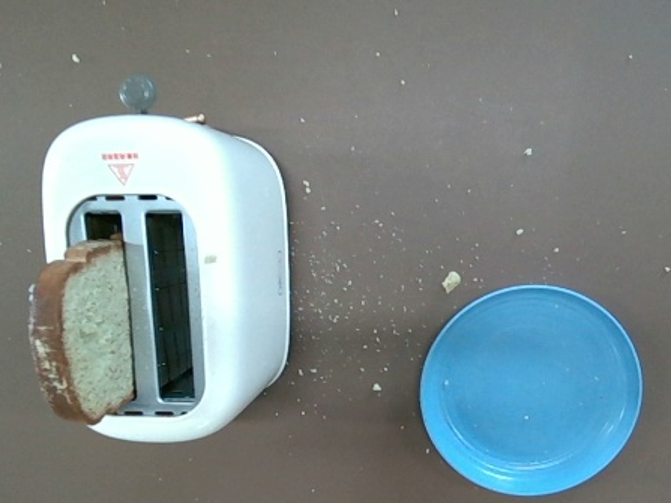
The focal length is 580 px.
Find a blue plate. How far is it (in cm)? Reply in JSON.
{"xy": [533, 373], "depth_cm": 53.8}
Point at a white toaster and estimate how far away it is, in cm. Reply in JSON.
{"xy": [192, 195], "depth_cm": 36.9}
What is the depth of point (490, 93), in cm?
50.0
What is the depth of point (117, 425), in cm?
40.0
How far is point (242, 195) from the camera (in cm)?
39.7
